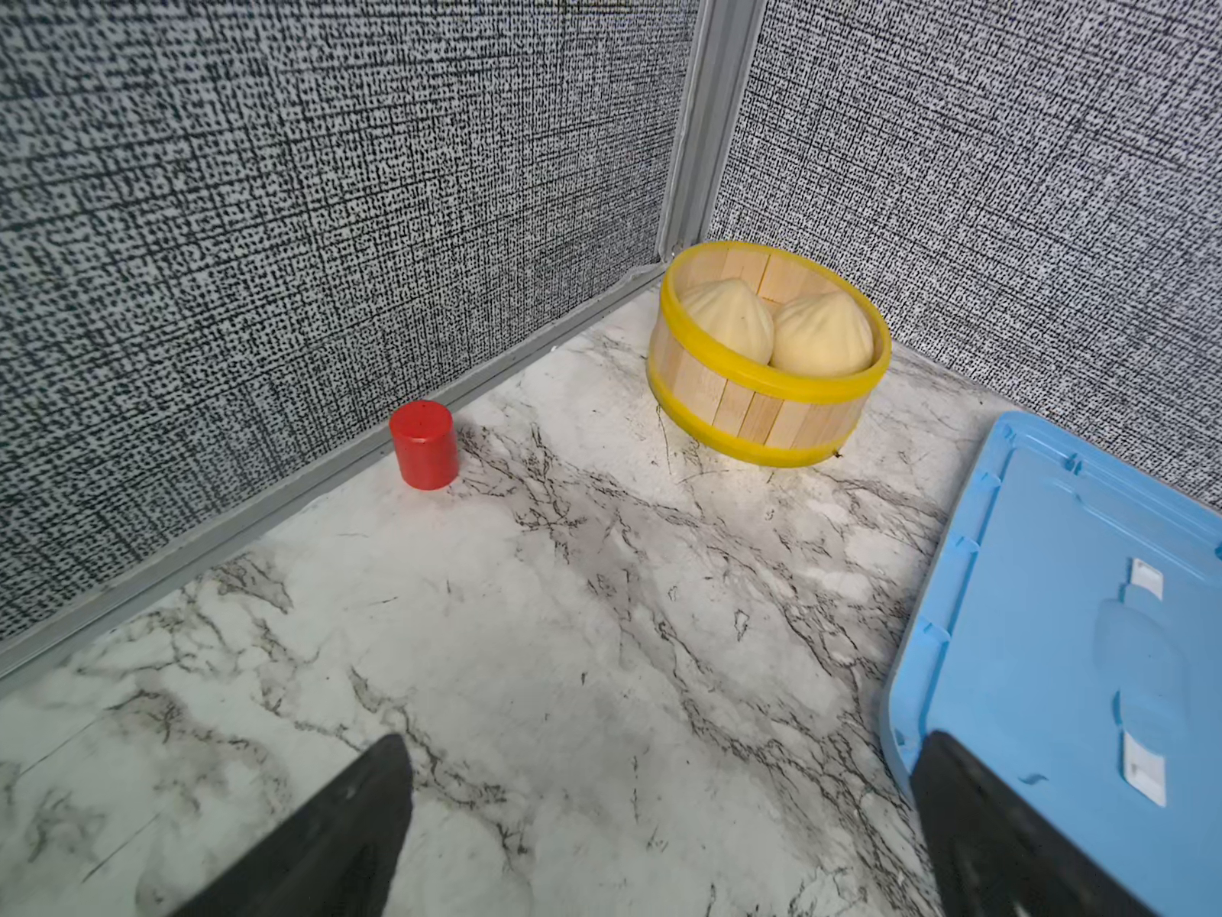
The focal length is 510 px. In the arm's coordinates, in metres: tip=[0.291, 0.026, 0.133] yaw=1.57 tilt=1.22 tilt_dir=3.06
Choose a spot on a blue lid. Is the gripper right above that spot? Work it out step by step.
Blue lid: at (1145, 666)
Going straight down, the gripper lands at: (582, 874)
Gap right in the picture: about 0.309 m
Gap up in the picture: about 0.091 m
Picture right, in the arm's axes = (cos(yaw), sin(yaw)) = (cos(1.57), sin(1.57)) = (0.001, 1.000)
Picture up, in the arm's axes = (-sin(yaw), cos(yaw)) = (-1.000, 0.001)
Move = gap right * picture right + gap up * picture up = 0.309 * (0.001, 1.000) + 0.091 * (-1.000, 0.001) = (-0.091, 0.309) m
Target = tip + move = (0.291, 0.026) + (-0.091, 0.309) = (0.200, 0.335) m
Length of the move = sqrt((-0.091)^2 + 0.309^2) = 0.322 m
Lined up (within 0.02 m)? 0.322 >= 0.02, so no
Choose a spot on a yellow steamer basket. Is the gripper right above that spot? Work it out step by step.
Yellow steamer basket: at (763, 415)
Going straight down, the gripper lands at: (582, 874)
Gap right in the picture: about 0.088 m
Gap up in the picture: about 0.210 m
Picture right, in the arm's axes = (cos(yaw), sin(yaw)) = (cos(1.57), sin(1.57)) = (0.001, 1.000)
Picture up, in the arm's axes = (-sin(yaw), cos(yaw)) = (-1.000, 0.001)
Move = gap right * picture right + gap up * picture up = 0.088 * (0.001, 1.000) + 0.210 * (-1.000, 0.001) = (-0.210, 0.088) m
Target = tip + move = (0.291, 0.026) + (-0.210, 0.088) = (0.081, 0.114) m
Length of the move = sqrt((-0.210)^2 + 0.088^2) = 0.228 m
Lined up (within 0.02 m)? 0.228 >= 0.02, so no
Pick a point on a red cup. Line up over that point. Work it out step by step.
Red cup: at (421, 425)
Going straight down, the gripper lands at: (582, 874)
Gap right in the picture: about -0.100 m
Gap up in the picture: about 0.166 m
Picture right, in the arm's axes = (cos(yaw), sin(yaw)) = (cos(1.57), sin(1.57)) = (0.001, 1.000)
Picture up, in the arm's axes = (-sin(yaw), cos(yaw)) = (-1.000, 0.001)
Move = gap right * picture right + gap up * picture up = -0.100 * (0.001, 1.000) + 0.166 * (-1.000, 0.001) = (-0.166, -0.100) m
Target = tip + move = (0.291, 0.026) + (-0.166, -0.100) = (0.125, -0.074) m
Length of the move = sqrt((-0.166)^2 + (-0.100)^2) = 0.194 m
Lined up already (within 0.02 m)? 0.194 >= 0.02, so no
